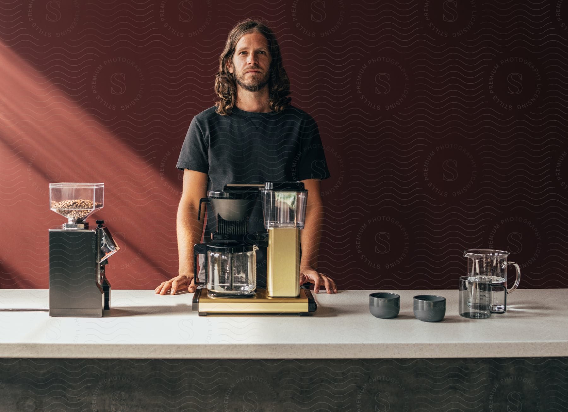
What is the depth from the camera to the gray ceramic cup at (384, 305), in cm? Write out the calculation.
Edges: (369, 305), (399, 305)
Physical size across the line of sight ≈ 9.3 cm
Size in the image = 399 - 369 = 30 px
Focal length ≈ 490 px
Distance = focal length · physical size / size in the image = 490 · 9.3 / 30 = 151.9 cm
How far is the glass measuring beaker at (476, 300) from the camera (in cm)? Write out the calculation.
Edges: (475, 275), (475, 318)
Physical size across the line of sight ≈ 13.2 cm
Size in the image = 318 - 275 = 43 px
Distance = focal length · physical size / size in the image = 490 · 13.2 / 43 = 150.4 cm
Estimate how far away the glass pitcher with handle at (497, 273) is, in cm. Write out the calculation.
Edges: (492, 249), (492, 313)
Physical size across the line of sight ≈ 19.9 cm
Size in the image = 313 - 249 = 64 px
Distance = focal length · physical size / size in the image = 490 · 19.9 / 64 = 152.4 cm
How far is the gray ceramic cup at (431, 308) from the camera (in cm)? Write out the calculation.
Edges: (413, 308), (445, 308)
Physical size across the line of sight ≈ 9.4 cm
Size in the image = 445 - 413 = 32 px
Distance = focal length · physical size / size in the image = 490 · 9.4 / 32 = 143.9 cm
